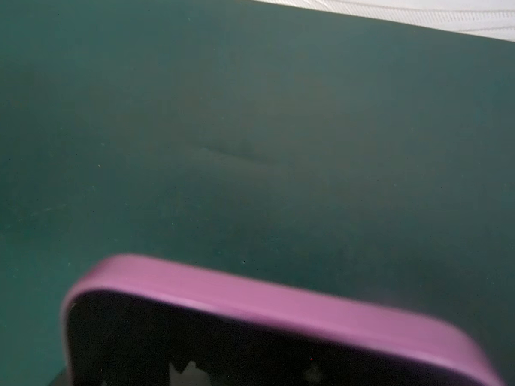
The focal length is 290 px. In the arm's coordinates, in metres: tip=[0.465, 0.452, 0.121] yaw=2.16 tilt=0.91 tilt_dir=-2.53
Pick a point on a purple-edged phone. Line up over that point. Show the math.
Purple-edged phone: at (393, 374)
Spot straight below the gripper: (244, 326)
Offset right in the image ≈ 0.024 m
Offset up in the image ≈ -0.003 m
Image right, in the arm's axes = (cos(yaw), sin(yaw)) = (cos(2.16), sin(2.16)) = (-0.556, 0.831)
Image up, in the arm's axes = (-sin(yaw), cos(yaw)) = (-0.831, -0.556)
Move = offset right * image right + offset up * image up = 0.024 * (-0.556, 0.831) + (-0.003) * (-0.831, -0.556) = (-0.011, 0.022) m
Target = tip + move = (0.465, 0.452) + (-0.011, 0.022) = (0.454, 0.474) m
Distance to move = sqrt((-0.011)^2 + 0.022^2) = 0.025 m
Already lined up (within 0.02 m)? 0.025 >= 0.02, so no
